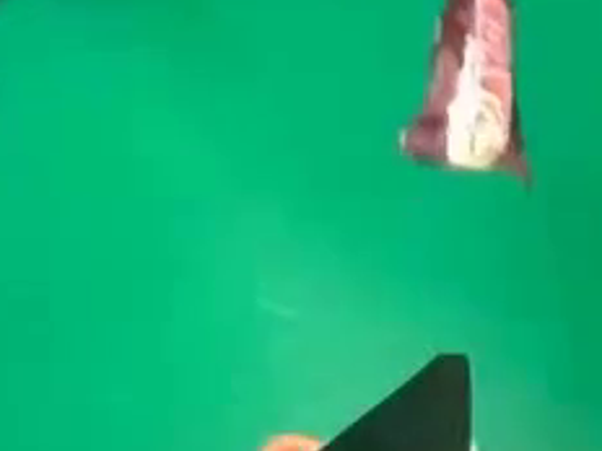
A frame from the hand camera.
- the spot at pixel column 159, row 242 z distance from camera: 45.2 cm
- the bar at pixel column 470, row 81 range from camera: 25.7 cm
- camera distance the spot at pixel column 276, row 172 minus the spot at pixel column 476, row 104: 19.0 cm
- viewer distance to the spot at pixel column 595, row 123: 38.0 cm
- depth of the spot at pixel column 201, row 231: 44.4 cm
